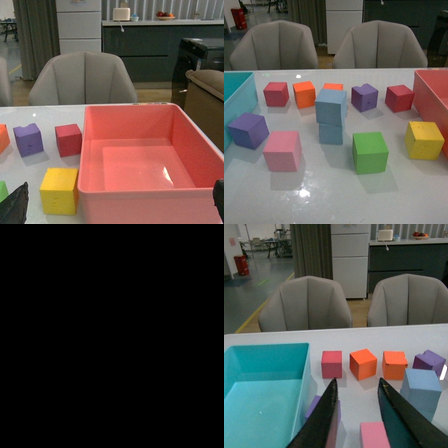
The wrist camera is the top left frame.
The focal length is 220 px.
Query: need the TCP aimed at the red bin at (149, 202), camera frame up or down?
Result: down
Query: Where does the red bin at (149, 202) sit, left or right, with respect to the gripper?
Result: right
